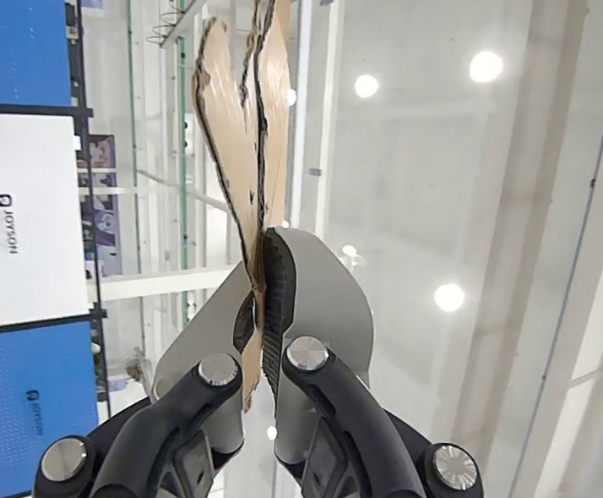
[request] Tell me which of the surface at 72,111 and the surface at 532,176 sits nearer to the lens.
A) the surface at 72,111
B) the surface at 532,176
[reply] A
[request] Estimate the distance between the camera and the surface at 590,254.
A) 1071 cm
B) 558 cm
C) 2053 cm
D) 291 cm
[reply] D
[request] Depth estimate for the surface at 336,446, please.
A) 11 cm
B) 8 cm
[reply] B
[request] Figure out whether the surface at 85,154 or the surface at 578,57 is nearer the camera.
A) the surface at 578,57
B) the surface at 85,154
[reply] B
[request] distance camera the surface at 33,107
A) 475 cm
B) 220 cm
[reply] B
